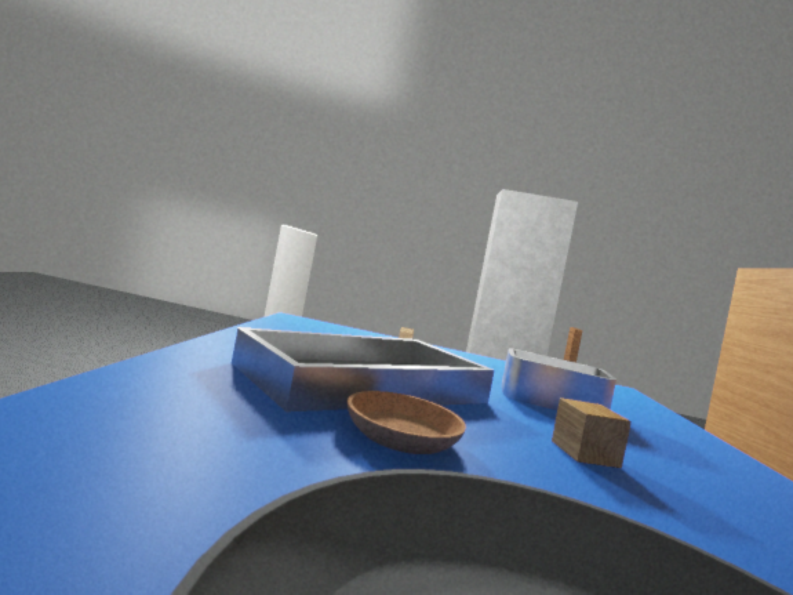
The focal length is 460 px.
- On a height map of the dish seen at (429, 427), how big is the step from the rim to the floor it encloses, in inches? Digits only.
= 0.6
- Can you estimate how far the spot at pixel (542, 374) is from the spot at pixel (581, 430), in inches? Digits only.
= 6.5
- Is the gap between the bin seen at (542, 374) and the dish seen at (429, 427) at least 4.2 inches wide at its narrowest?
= Yes
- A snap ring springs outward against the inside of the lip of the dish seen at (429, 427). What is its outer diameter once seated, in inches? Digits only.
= 3.5
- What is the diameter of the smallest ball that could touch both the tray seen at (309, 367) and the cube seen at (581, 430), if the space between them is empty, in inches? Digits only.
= 3.7
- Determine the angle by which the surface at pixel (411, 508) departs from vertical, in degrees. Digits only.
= 57
